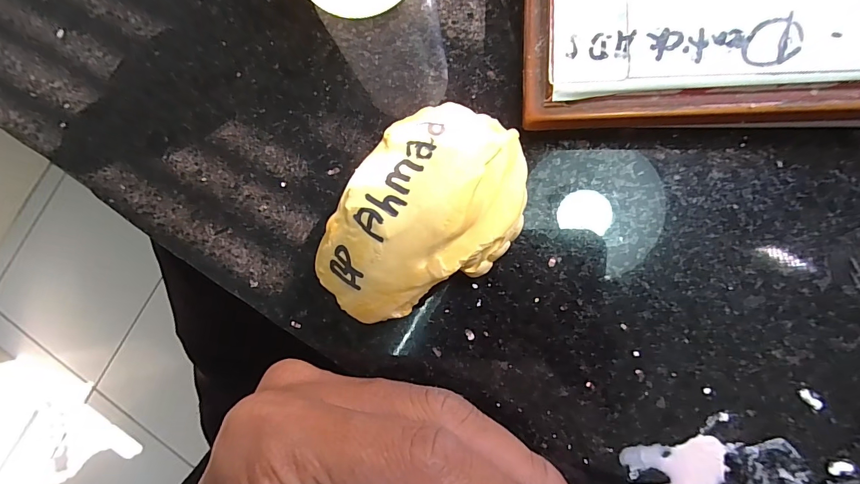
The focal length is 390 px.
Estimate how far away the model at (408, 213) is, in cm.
11.6
